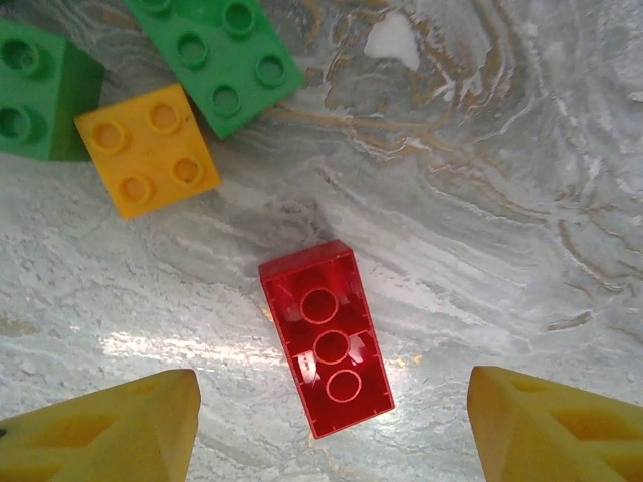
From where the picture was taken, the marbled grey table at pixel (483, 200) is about 16.2 cm away.
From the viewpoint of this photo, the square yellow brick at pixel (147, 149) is 11.4 cm away.
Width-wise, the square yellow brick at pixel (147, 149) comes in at 3.1 cm.
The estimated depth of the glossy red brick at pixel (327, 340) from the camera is 14.0 cm.
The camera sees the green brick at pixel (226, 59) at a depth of 11.4 cm.
